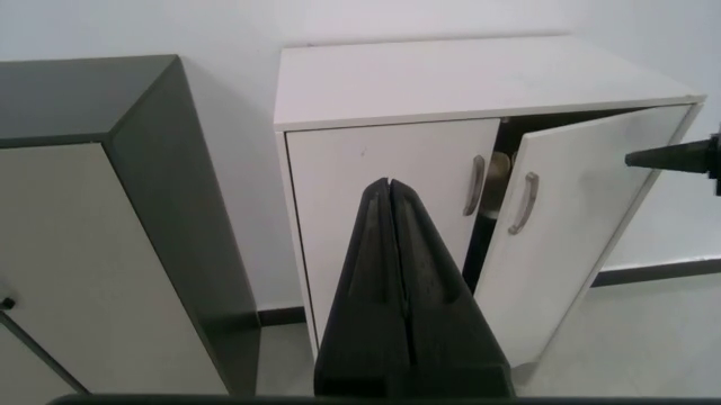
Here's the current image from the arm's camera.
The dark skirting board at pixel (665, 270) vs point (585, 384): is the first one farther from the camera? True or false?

True

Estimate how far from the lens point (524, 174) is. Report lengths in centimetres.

About 43.5 cm

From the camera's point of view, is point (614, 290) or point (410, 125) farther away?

Point (614, 290)

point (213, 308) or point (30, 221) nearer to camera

Point (30, 221)

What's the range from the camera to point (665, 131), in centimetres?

About 43.8 cm

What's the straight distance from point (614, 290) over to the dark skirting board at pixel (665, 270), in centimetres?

About 18.6 cm

